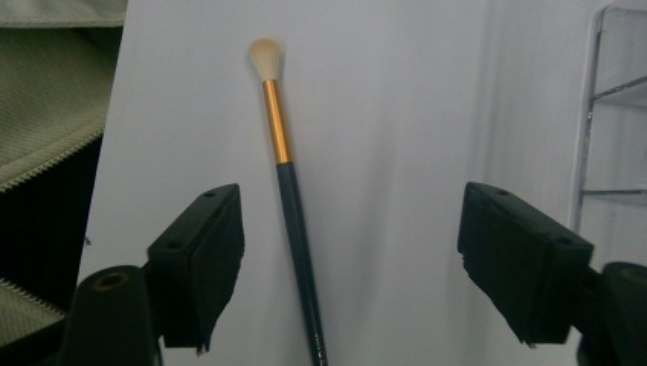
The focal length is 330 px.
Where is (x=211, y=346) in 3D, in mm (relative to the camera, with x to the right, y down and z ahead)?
(-48, 70, 141)

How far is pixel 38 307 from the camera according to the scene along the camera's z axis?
0.520 ft

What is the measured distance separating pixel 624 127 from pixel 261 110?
0.506ft

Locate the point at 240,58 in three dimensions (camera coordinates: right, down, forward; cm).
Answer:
(-3.6, -5.5, 14.4)

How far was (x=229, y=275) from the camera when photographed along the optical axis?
8.6 cm

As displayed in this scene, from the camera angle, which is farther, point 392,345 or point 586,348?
point 392,345

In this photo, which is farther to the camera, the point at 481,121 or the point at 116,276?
the point at 481,121

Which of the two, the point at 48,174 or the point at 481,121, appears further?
the point at 48,174

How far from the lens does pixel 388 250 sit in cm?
14.2

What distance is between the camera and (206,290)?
71mm

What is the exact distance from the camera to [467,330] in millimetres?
142

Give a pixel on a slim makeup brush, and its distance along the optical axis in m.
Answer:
[293, 206], 0.138 m

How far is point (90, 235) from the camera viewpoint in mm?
142

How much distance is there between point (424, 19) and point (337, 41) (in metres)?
0.040

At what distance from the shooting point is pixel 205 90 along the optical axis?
0.470 feet

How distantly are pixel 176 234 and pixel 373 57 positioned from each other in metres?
0.112

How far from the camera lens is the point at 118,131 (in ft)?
0.470

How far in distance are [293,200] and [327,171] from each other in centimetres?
1.9
